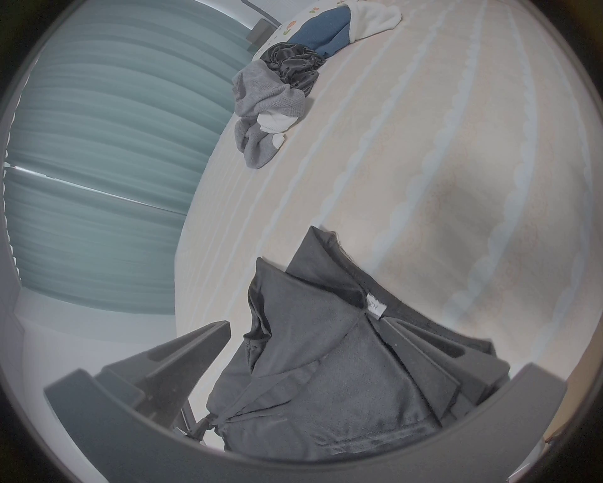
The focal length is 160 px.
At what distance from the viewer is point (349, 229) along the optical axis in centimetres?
15.9

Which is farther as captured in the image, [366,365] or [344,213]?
[344,213]

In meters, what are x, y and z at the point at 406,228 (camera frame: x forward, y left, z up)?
(0.121, -0.088, 0.011)

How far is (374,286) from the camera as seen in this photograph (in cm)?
13.0

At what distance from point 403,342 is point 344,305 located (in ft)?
0.250

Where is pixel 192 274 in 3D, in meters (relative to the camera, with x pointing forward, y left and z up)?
(0.593, 0.449, -0.135)

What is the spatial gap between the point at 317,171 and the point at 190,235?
89.3cm

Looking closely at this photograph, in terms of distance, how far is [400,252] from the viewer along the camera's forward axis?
121 mm

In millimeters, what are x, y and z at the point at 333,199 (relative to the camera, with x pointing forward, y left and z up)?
(179, -36, 47)

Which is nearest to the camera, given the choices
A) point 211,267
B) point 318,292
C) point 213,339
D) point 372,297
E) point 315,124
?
point 213,339

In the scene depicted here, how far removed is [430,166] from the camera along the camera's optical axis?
111 millimetres

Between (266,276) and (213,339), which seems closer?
(213,339)

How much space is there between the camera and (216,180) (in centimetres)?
60.4

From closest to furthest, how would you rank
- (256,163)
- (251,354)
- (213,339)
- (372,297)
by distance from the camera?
(213,339)
(372,297)
(251,354)
(256,163)

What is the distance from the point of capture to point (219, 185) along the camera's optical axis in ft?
1.783

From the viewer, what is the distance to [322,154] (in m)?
0.204

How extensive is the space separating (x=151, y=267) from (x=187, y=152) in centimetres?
134.4

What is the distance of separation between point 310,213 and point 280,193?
7.8cm

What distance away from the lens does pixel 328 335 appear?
14.1 cm

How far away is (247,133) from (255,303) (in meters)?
0.372

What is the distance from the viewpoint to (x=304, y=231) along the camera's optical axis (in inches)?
7.87

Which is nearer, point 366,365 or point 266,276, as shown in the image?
point 366,365

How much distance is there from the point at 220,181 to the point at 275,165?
36.2 cm
